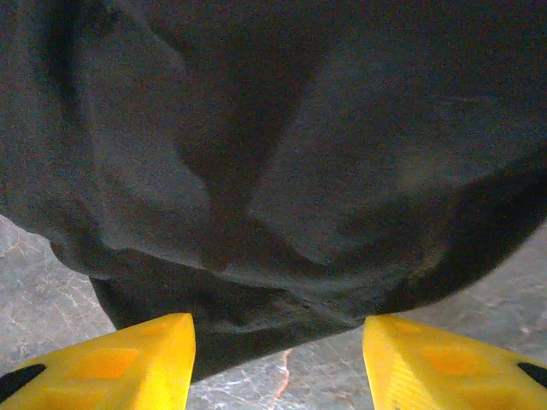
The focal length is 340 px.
Relative to the camera, point column 134, row 92 sits at a depth of 9 cm.
Relative to the camera, point column 217, row 135 sits at a depth of 8 cm.
In this image, the depth of point column 173, row 180 is roughly 9 cm.
The estimated depth of point column 135, row 32 from the camera is 8 cm.
